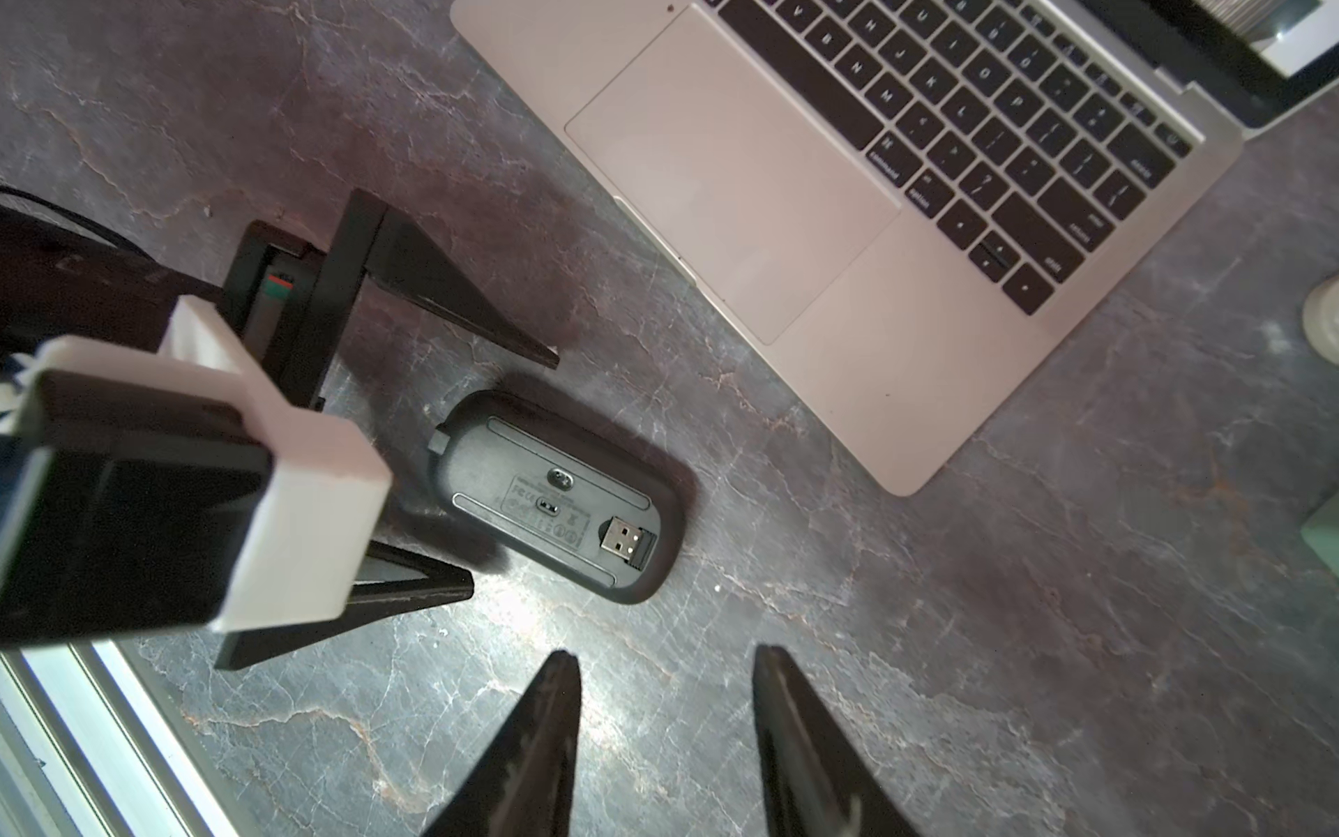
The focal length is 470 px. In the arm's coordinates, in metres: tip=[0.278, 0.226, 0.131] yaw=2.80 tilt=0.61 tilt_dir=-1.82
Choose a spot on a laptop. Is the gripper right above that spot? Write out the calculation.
Laptop: at (904, 176)
Where the gripper would land: (680, 568)
Error right in the image ≈ 0.101 m
Error up in the image ≈ 0.164 m
Image right, in the arm's axes = (cos(yaw), sin(yaw)) = (cos(2.80), sin(2.80)) = (-0.942, 0.335)
Image up, in the arm's axes = (-sin(yaw), cos(yaw)) = (-0.335, -0.942)
Move = error right × image right + error up × image up = 0.101 × (-0.942, 0.335) + 0.164 × (-0.335, -0.942) = (-0.150, -0.121) m
Target = tip + move = (0.278, 0.226) + (-0.150, -0.121) = (0.128, 0.105) m
Length of the move = √((-0.150)² + (-0.121)²) = 0.193 m
Lined up (within 0.02 m)? 0.193 ≥ 0.02, so no
